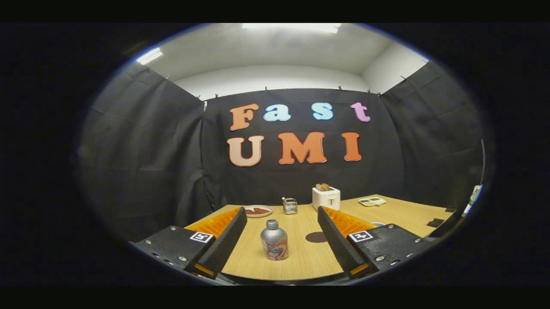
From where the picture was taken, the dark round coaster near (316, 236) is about 45.3 centimeters away.
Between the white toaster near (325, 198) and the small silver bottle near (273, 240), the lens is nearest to the small silver bottle.
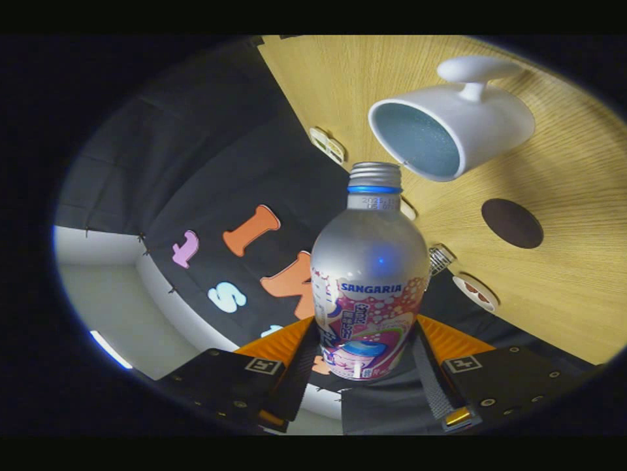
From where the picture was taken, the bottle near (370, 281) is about 8.7 centimeters away.
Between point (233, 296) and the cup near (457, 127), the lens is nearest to the cup near (457, 127).
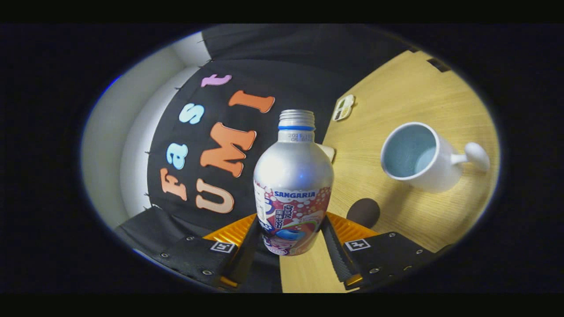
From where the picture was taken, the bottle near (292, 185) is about 8.9 centimeters away.
